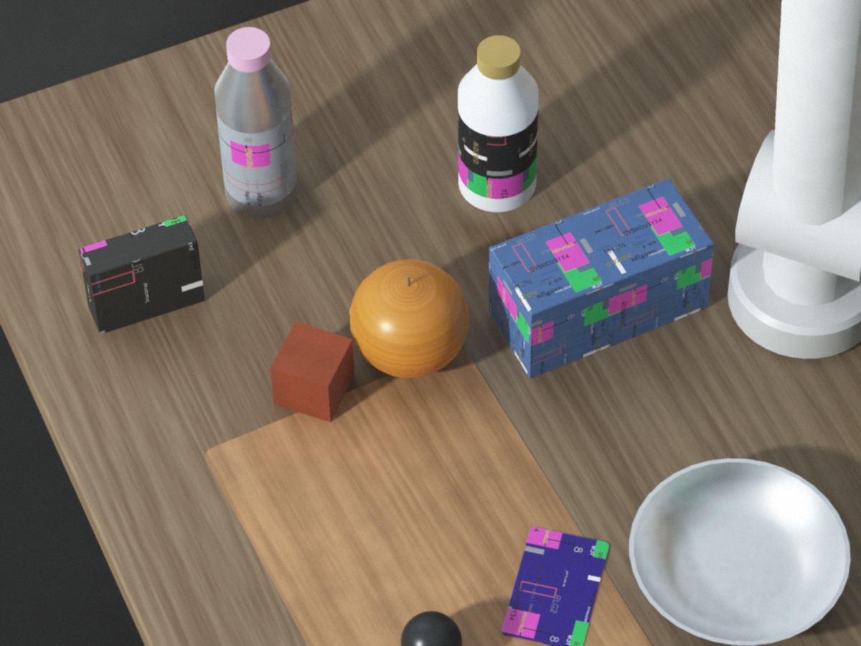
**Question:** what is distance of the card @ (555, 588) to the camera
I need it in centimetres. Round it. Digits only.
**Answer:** 196

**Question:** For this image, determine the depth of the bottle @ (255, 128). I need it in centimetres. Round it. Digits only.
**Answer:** 207

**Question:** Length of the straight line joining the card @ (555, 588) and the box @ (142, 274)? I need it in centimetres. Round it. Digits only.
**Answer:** 36

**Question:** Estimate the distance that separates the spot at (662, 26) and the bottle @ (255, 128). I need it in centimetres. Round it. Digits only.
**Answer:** 36

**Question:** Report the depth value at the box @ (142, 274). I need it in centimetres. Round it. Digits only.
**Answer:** 205

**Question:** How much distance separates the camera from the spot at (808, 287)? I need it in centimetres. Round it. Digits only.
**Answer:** 203

